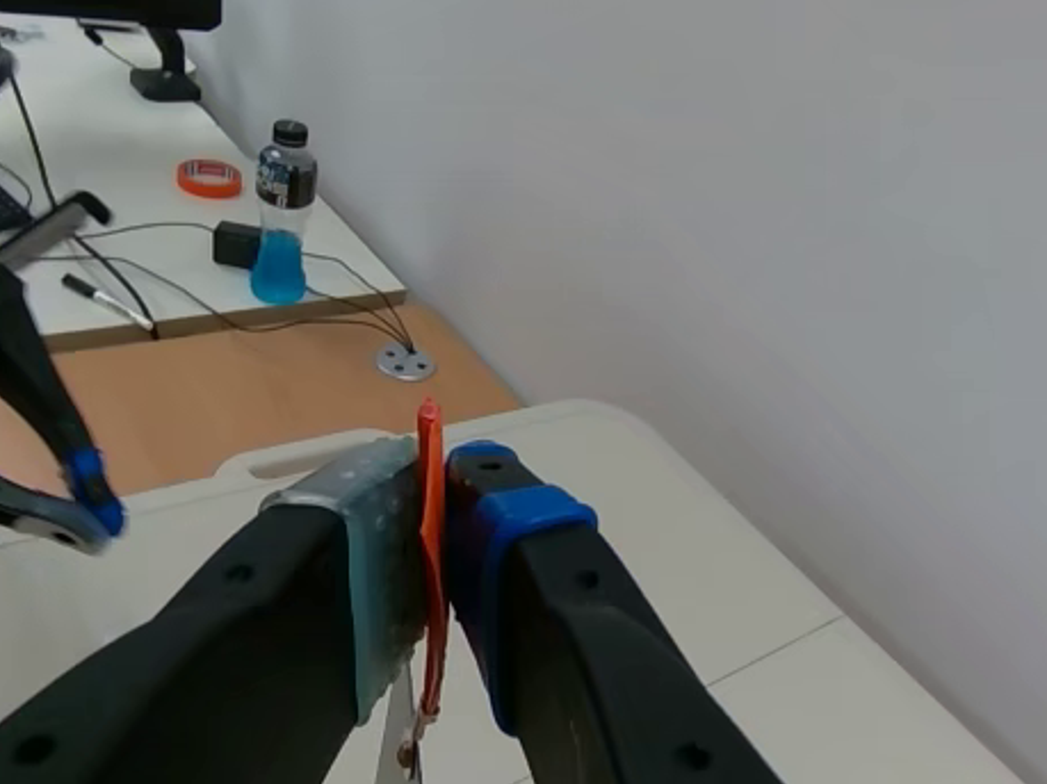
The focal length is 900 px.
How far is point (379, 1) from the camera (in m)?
1.128
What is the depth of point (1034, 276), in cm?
59.5
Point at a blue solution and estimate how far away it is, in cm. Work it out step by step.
Pixel: (277, 279)
Edge pixels: (279, 231), (279, 304)
Apparent span = 304 - 231 = 73 px
Physical span ≈ 8.9 cm
Depth = focal length × physical span / apparent span = 900 × 8.9 / 73 = 109.7 cm
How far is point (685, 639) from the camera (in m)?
0.576
